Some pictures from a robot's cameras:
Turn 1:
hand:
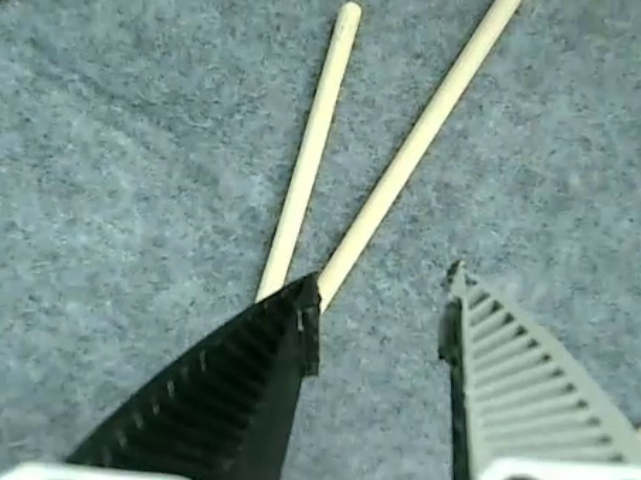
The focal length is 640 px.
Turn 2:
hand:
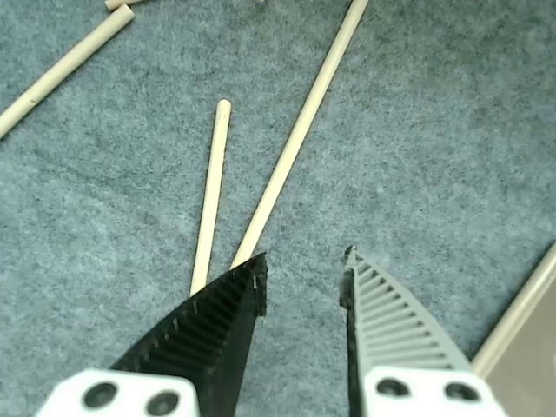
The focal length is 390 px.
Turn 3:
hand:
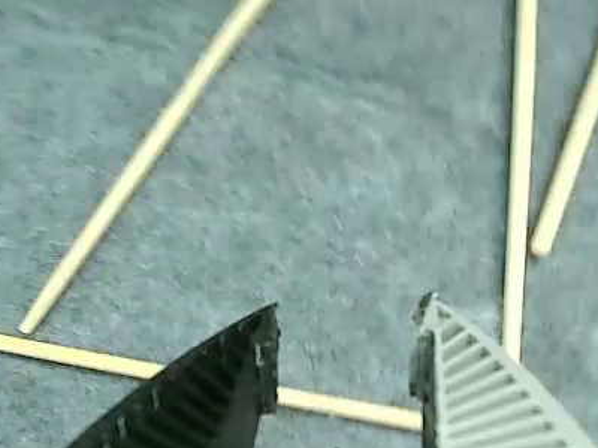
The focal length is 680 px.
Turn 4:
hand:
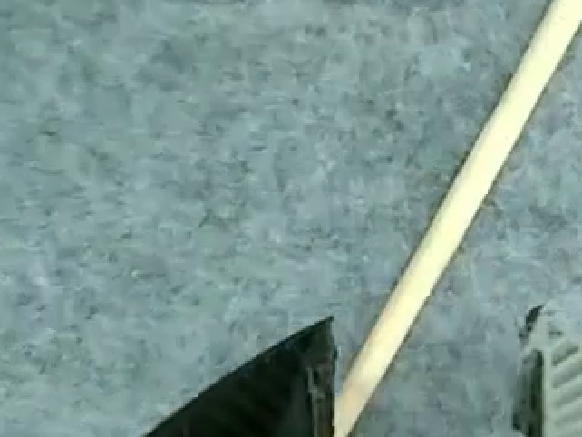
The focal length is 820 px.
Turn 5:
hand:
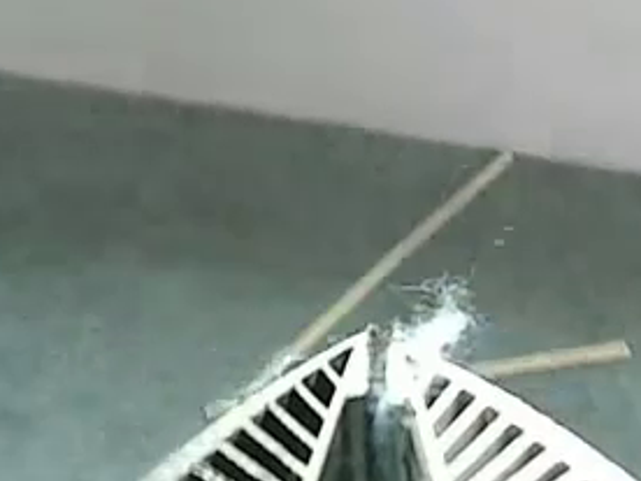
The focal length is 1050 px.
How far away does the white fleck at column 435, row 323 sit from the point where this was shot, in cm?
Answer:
50.5
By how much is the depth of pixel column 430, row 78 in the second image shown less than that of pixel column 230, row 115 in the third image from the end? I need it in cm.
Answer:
4.7
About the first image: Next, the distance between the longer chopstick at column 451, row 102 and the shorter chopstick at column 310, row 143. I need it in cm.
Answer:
3.5
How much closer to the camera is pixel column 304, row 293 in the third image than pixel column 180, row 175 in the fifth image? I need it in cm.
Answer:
36.9
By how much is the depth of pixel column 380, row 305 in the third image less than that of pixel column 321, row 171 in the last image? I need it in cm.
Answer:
37.5
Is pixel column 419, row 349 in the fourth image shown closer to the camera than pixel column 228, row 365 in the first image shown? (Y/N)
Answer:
N
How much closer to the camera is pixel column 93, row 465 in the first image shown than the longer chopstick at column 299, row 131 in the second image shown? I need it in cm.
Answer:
7.0
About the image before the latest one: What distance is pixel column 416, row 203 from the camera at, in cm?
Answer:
15.7
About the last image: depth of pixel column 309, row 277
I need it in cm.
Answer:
54.6
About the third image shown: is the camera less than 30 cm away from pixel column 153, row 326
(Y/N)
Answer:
Y
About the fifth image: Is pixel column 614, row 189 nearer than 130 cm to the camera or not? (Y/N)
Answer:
Y
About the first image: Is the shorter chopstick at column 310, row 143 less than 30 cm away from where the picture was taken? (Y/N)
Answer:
Y
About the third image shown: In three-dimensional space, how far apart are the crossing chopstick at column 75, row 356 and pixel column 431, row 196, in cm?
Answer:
12.5
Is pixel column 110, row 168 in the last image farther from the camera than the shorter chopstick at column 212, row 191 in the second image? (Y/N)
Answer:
Y
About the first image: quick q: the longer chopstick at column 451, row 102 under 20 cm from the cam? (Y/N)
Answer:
Y
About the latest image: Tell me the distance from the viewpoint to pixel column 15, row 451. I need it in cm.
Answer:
49.0
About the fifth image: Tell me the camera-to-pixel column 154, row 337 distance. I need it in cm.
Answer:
52.5
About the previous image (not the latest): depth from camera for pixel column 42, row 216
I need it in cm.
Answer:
16.8
